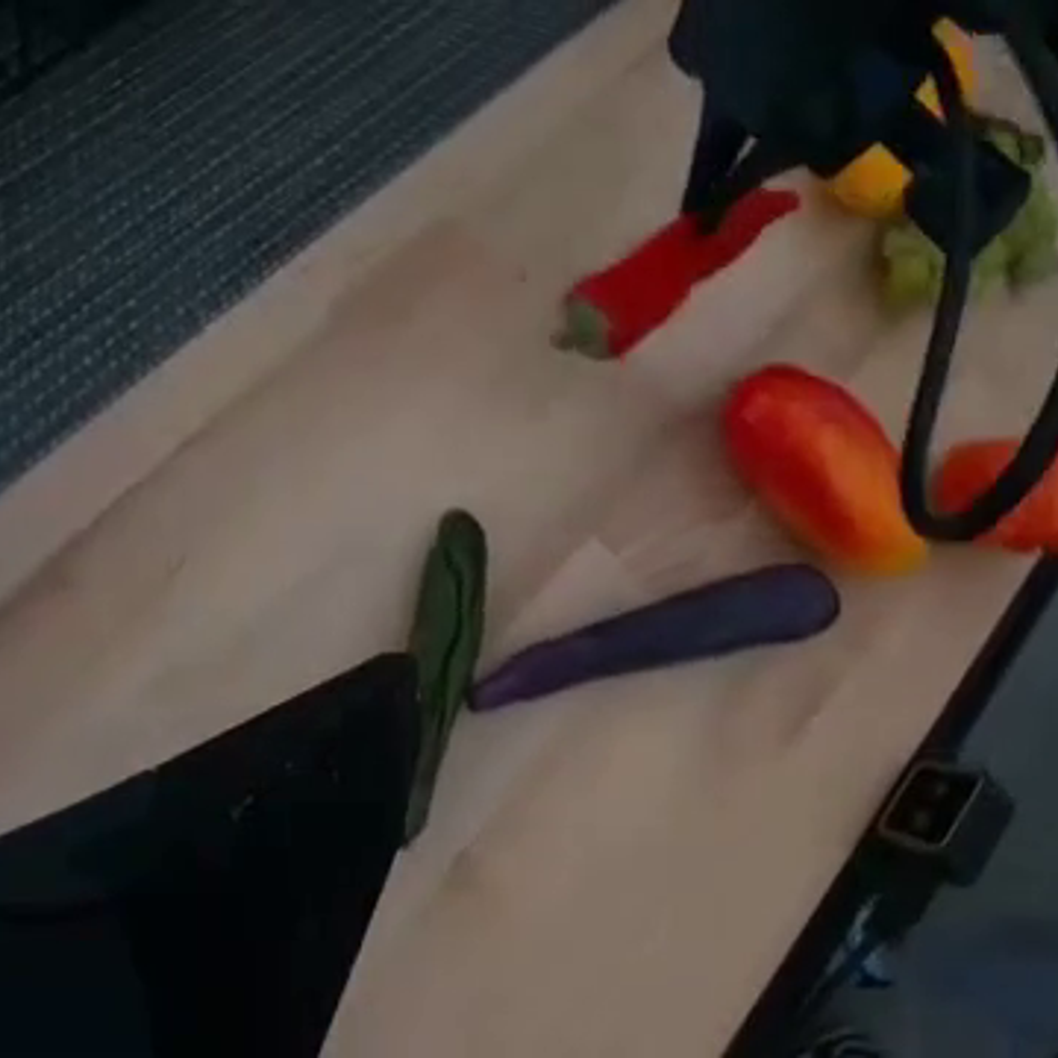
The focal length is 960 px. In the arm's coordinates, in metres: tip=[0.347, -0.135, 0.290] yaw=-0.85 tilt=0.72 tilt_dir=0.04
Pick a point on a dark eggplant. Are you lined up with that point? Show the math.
Dark eggplant: pixel (762, 606)
Going straight down, the gripper lands at: (335, 716)
Offset right in the picture ≈ 0.167 m
Offset up in the picture ≈ 0.046 m
Picture right, in the arm's axes = (cos(yaw), sin(yaw)) = (cos(-0.85), sin(-0.85)) = (0.660, -0.751)
Picture up, in the arm's axes = (-sin(yaw), cos(yaw)) = (0.751, 0.660)
Move = offset right · picture right + offset up · picture up = 0.167 · (0.660, -0.751) + 0.046 · (0.751, 0.660) = (0.145, -0.095) m
New position = tip + move = (0.347, -0.135) + (0.145, -0.095) = (0.492, -0.230) m
Length of the move = √(0.145² + (-0.095)²) = 0.173 m
Lined up (within 0.02 m)? 0.173 ≥ 0.02, so no
